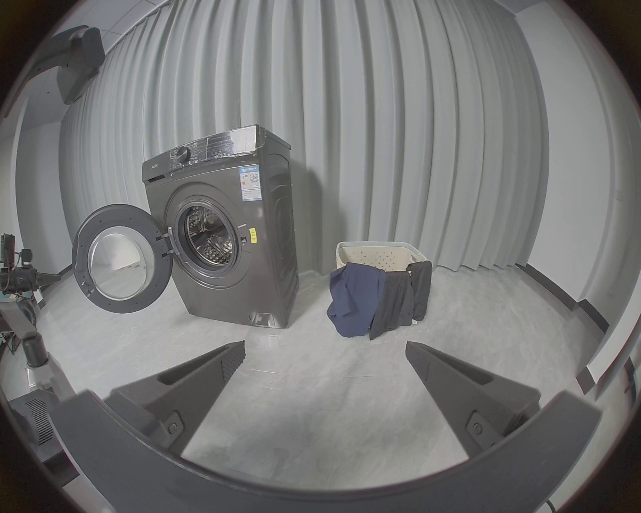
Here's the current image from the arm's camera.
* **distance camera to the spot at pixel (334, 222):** 112.3 centimeters
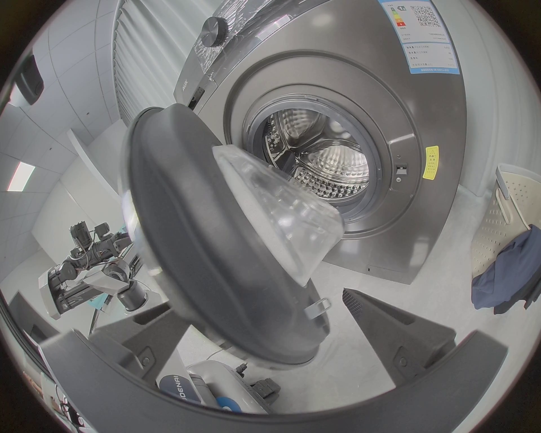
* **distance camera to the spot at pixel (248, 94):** 23.1 centimeters
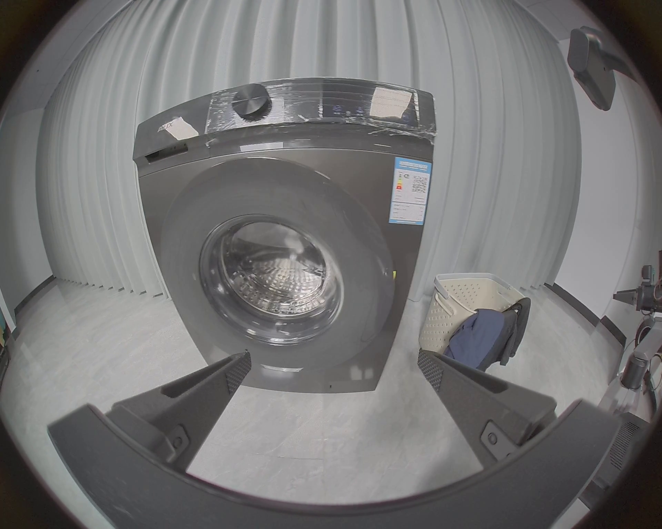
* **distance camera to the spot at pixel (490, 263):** 96.9 centimeters
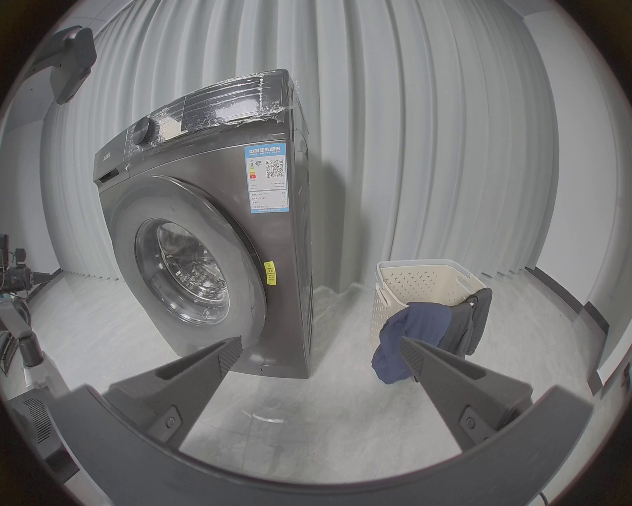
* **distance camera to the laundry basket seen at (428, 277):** 65.5 centimeters
